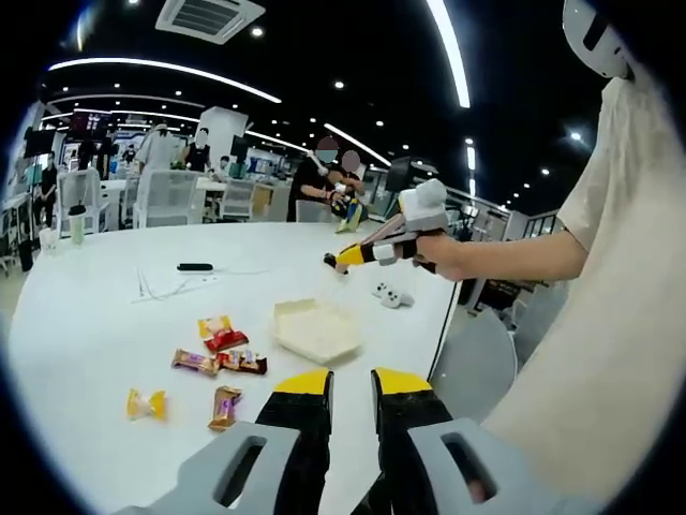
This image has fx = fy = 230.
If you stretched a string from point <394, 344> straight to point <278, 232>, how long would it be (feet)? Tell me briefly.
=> 3.1 feet or so.
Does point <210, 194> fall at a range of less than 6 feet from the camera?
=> nope
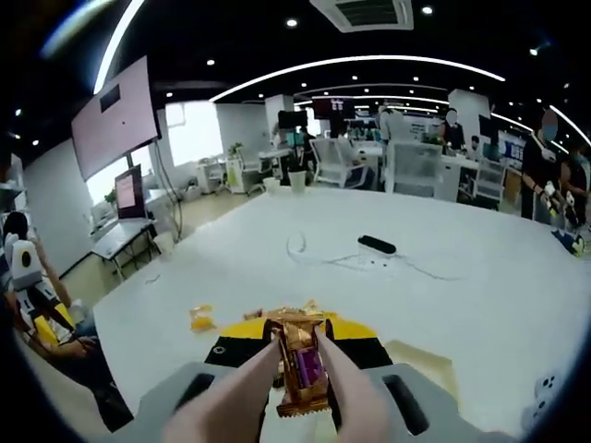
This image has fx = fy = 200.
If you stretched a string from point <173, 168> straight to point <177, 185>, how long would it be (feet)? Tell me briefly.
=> 1.5 feet or so.
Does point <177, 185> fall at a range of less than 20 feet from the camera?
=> yep
